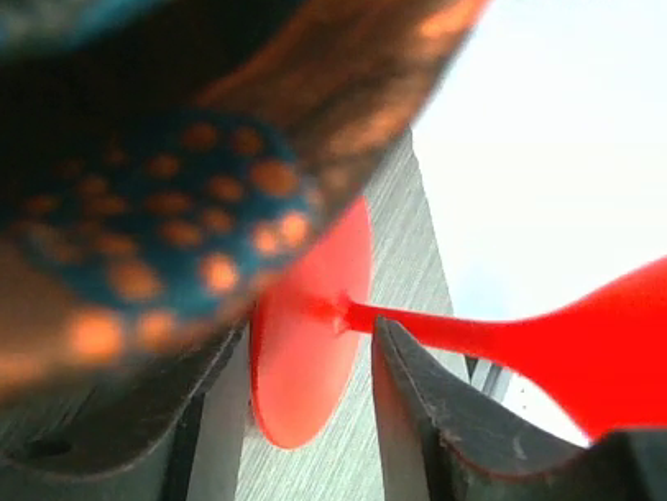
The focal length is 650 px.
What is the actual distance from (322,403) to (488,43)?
15.5cm

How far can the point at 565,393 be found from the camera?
0.408ft

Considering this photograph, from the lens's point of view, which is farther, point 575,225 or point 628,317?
point 575,225

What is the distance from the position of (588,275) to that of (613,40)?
15.1 cm

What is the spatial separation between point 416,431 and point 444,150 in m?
0.239

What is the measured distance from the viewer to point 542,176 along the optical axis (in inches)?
11.92

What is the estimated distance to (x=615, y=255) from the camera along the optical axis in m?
0.327

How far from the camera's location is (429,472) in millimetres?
78

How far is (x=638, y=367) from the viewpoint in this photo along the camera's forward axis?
4.54 inches

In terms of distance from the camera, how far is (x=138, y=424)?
86mm

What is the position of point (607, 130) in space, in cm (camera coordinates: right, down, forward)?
(11.2, -4.9, 26.6)

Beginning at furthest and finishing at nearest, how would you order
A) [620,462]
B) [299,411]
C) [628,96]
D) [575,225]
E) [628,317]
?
1. [575,225]
2. [628,96]
3. [299,411]
4. [628,317]
5. [620,462]

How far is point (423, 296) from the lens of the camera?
0.870ft

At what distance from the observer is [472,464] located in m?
0.068

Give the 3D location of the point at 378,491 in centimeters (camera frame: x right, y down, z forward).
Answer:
(1.9, 10.0, 26.5)

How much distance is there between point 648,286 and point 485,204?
0.710 ft

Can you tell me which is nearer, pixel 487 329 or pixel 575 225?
pixel 487 329

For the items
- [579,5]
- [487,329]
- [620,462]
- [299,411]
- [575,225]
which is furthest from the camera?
[575,225]

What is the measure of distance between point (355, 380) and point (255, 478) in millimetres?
57

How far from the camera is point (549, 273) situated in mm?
362

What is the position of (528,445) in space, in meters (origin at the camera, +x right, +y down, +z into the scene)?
(0.023, 0.023, 0.077)
